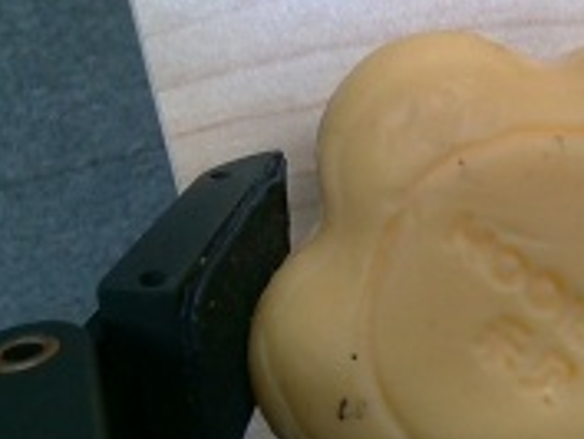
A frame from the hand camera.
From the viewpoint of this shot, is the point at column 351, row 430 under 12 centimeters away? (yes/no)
Yes
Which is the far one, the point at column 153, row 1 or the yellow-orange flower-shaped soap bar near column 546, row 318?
The point at column 153, row 1 lies farther out.
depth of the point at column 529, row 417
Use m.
Approximately 0.060 meters.
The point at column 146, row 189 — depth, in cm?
That's 83.5 centimeters.
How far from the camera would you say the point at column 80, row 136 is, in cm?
84.8 centimeters.
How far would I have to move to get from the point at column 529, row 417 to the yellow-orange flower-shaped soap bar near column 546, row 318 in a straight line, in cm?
Around 0.9 centimeters, point to point.
